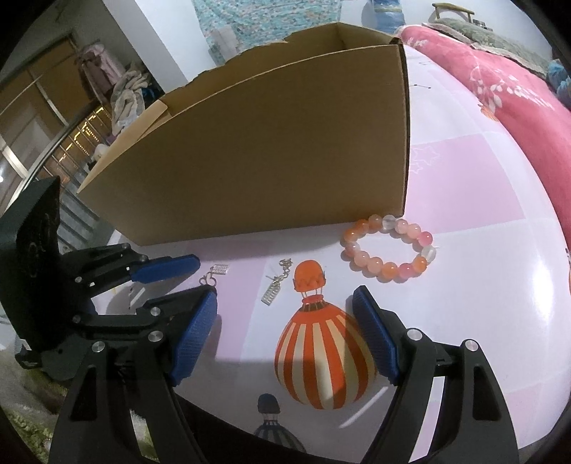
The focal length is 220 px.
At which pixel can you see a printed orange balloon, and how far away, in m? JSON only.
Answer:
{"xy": [321, 361], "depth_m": 0.108}

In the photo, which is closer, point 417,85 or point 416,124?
point 416,124

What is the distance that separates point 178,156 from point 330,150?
0.08 metres

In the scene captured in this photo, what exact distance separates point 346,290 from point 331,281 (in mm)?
12

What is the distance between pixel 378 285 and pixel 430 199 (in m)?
0.07

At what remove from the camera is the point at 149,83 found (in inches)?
52.59

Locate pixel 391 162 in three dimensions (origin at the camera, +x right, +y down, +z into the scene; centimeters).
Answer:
(5.6, -3.8, 9.9)

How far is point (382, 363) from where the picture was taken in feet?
0.23

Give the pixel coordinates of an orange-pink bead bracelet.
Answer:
(389, 247)

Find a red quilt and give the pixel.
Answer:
(500,86)

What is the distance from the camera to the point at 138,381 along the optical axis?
1.81 inches

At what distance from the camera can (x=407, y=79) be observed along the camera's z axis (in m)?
0.06

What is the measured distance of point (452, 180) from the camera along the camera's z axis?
0.413ft

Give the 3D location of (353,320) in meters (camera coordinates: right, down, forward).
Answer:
(0.040, 0.049, 0.115)

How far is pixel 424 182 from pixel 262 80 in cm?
13.6

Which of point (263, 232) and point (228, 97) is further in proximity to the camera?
point (263, 232)

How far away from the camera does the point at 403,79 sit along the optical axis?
0.199 feet

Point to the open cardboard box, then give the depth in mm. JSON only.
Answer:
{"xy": [271, 154], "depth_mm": 105}

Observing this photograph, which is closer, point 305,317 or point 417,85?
point 305,317

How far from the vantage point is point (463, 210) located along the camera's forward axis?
4.39 inches

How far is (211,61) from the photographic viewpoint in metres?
1.44
